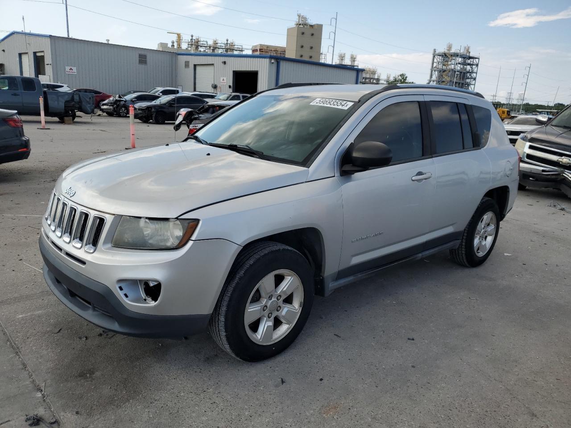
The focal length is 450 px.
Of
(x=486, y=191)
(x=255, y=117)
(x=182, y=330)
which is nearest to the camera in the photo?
(x=182, y=330)

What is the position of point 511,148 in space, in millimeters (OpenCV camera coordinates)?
(2524, -731, 5051)

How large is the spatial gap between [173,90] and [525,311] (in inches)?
1126

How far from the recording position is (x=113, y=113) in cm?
2536

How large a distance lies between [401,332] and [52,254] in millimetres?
2555

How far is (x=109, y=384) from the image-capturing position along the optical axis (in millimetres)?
2682

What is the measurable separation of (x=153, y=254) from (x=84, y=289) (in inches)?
19.5

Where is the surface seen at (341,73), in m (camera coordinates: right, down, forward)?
(5.28, -13.39, 42.94)

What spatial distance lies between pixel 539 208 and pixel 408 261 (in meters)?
5.64

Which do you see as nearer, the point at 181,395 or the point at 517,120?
the point at 181,395

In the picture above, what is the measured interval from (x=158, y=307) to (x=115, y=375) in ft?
2.16

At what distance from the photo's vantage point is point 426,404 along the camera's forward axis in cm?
266

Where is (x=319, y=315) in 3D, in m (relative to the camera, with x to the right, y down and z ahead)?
(0.28, 0.83, 3.71)

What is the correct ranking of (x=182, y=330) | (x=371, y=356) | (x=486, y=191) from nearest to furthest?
(x=182, y=330), (x=371, y=356), (x=486, y=191)

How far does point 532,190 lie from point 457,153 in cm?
717

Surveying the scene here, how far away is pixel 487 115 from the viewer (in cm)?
489

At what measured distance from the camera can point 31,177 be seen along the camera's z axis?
26.5 feet

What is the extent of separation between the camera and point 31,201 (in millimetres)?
6484

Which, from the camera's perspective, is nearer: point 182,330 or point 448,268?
point 182,330

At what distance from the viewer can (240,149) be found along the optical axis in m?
3.47

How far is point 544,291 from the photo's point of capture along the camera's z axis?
4496 mm

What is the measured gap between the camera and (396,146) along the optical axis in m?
3.70

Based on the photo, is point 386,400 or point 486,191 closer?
point 386,400
